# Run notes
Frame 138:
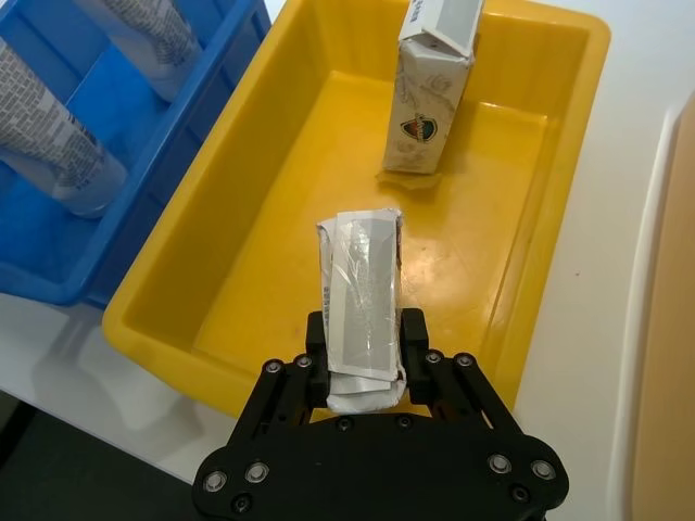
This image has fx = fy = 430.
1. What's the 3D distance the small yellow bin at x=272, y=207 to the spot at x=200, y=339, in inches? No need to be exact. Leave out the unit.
4
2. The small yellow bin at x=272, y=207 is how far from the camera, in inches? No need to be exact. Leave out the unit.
11
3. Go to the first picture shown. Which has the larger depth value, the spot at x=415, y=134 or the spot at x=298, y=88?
spot at x=298, y=88
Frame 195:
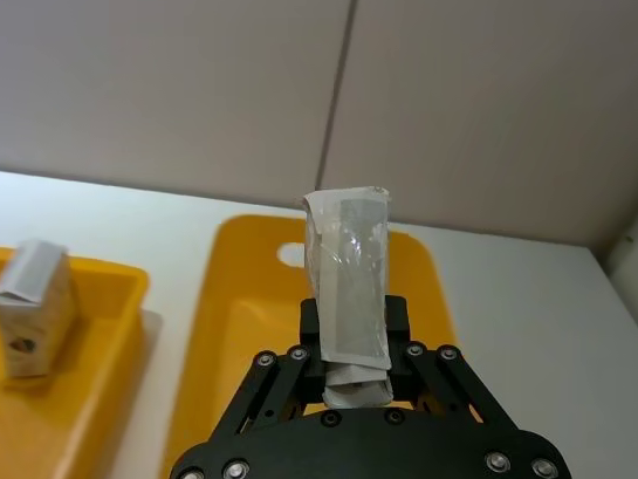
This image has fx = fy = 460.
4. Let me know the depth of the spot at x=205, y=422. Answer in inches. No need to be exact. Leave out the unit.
15
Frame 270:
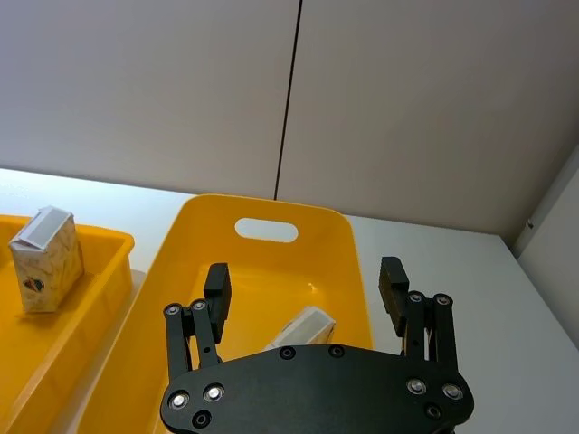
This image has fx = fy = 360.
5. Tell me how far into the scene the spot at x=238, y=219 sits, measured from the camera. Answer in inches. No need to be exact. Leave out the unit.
18
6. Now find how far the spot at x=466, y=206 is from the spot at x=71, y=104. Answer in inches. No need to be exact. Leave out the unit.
27
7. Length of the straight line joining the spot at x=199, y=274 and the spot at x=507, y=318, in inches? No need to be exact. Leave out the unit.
18
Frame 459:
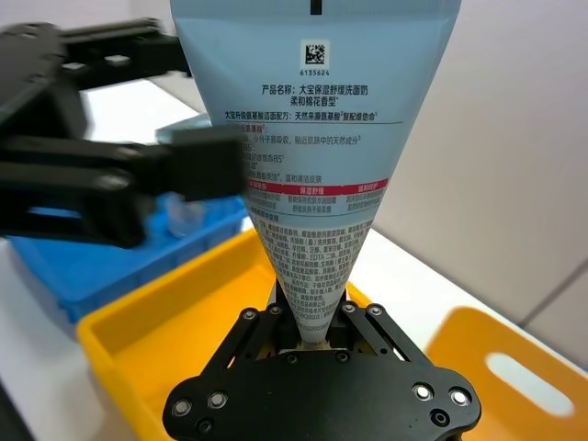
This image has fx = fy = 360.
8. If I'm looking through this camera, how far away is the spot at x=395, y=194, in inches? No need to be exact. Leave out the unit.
22
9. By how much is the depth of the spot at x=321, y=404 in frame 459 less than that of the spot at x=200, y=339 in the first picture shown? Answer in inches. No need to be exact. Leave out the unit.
6
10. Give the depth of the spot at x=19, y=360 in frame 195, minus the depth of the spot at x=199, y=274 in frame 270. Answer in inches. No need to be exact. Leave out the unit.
-4
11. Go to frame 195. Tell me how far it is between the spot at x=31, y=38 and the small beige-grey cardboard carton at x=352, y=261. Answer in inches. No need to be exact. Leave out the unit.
19
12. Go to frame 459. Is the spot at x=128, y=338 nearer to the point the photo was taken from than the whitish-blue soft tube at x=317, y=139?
No.
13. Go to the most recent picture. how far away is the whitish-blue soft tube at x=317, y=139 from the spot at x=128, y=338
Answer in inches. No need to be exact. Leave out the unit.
14
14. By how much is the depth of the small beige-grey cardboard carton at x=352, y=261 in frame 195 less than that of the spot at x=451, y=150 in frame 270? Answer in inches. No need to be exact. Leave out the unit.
16
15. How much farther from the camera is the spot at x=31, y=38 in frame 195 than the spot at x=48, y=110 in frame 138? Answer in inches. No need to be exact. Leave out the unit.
10
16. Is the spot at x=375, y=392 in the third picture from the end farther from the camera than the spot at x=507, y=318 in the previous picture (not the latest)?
No.
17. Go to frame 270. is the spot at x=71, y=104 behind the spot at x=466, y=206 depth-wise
No.
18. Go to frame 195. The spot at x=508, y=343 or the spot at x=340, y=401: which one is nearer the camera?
spot at x=340, y=401
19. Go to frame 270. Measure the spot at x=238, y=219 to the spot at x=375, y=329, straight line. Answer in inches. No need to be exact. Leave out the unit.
9
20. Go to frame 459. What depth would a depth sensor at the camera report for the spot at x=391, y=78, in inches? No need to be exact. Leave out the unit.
4
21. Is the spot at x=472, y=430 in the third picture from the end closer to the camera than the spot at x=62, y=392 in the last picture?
Yes.
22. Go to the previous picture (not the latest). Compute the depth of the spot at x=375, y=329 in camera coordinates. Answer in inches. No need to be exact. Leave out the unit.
18
